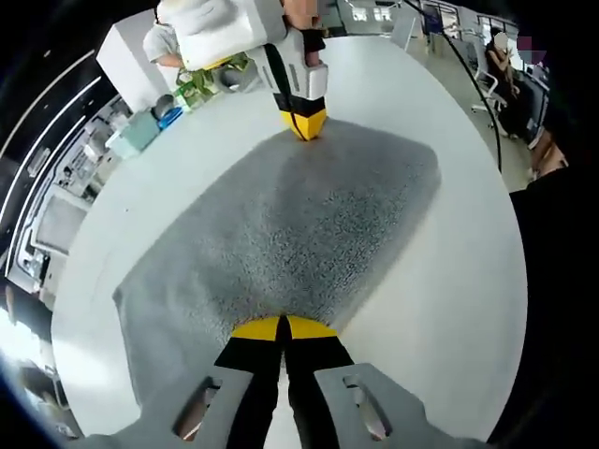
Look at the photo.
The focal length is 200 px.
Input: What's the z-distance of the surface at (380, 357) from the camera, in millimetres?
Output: 94 mm
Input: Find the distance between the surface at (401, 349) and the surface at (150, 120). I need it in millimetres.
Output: 858 mm
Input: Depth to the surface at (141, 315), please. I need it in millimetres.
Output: 136 mm
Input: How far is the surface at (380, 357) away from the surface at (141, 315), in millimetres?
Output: 202 mm
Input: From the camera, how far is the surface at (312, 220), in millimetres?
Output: 149 mm
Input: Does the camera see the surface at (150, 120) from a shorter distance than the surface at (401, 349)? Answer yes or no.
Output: no
